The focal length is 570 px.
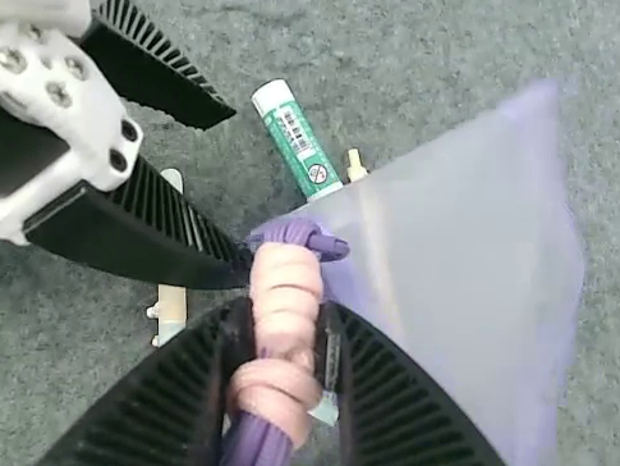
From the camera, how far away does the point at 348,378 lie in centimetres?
10.7

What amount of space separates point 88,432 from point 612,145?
38.1 cm

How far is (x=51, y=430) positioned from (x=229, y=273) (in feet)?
0.438

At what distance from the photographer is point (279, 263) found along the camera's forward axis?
0.465 ft

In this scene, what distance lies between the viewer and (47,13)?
0.389 feet

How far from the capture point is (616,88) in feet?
1.280

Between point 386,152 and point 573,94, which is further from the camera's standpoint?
point 573,94

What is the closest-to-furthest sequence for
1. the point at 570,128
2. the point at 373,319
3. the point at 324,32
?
1. the point at 373,319
2. the point at 324,32
3. the point at 570,128

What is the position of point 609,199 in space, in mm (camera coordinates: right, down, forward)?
(190, -22, 363)

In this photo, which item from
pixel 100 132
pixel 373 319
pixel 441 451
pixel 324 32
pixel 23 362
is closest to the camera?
pixel 441 451

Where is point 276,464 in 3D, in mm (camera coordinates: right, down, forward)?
(-6, 44, 112)

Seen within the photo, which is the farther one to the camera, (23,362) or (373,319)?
(373,319)

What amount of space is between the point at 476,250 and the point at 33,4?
263 mm

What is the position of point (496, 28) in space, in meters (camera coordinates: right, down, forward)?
(0.121, -0.133, 0.370)

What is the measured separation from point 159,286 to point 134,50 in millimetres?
123

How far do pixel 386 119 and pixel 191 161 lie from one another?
0.376 feet

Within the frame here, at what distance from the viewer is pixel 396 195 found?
12.47 inches

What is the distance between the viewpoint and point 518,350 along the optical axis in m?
0.316

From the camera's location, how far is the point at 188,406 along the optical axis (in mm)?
97

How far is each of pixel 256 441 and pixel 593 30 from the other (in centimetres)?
39.9

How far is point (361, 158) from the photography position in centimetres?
31.6

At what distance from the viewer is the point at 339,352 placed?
4.69 inches

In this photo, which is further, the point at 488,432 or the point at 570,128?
the point at 570,128
